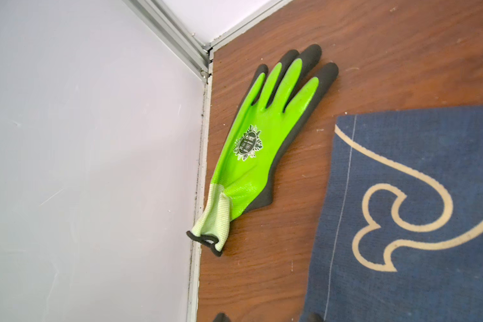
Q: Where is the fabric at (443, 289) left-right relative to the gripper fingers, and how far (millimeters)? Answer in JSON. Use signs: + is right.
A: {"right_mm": 120}
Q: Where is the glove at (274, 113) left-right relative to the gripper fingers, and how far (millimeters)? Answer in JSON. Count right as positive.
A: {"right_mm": 11}
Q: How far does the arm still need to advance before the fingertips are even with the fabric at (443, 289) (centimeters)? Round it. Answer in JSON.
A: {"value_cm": 4}
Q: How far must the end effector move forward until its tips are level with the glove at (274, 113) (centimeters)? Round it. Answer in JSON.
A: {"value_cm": 18}
